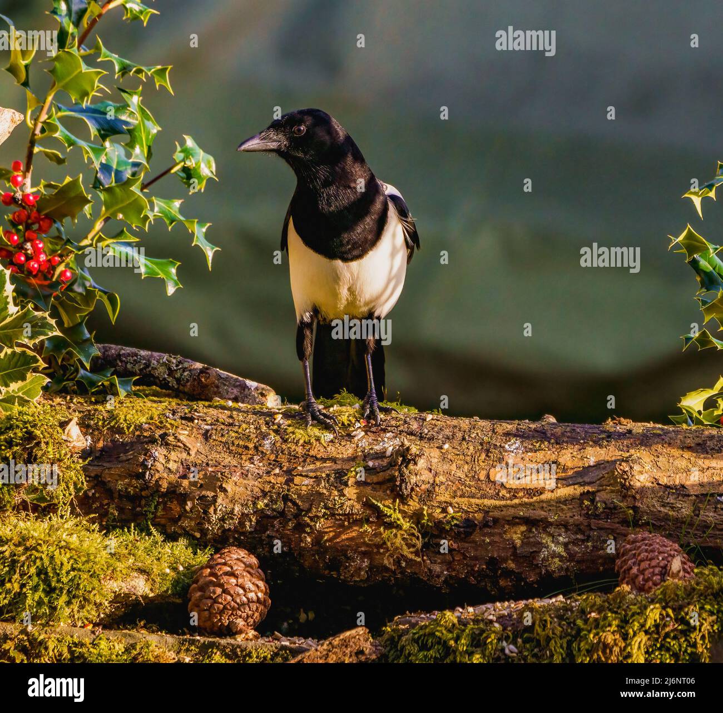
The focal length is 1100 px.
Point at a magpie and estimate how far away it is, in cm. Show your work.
Position in the image: (337, 254)
Opposite edges: (318, 109), (364, 417)
Size in pixels = sqrt((364 - 318)^2 + (417 - 109)^2) = 311 px
Physical size: about 24.7 cm
Depth = focal length * physical size / size in pixels = 1100 * 24.7 / 311 = 87.4 cm
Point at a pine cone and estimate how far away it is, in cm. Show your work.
Position in the image: (229, 593)
Opposite edges: (222, 633), (238, 547)
Size in pixels = sqrt((238 - 222)^2 + (633 - 547)^2) = 87 px
Physical size: about 5.4 cm
Depth = focal length * physical size / size in pixels = 1100 * 5.4 / 87 = 68.3 cm
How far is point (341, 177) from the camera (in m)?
0.860
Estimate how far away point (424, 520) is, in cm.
72.3
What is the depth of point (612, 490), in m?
0.717
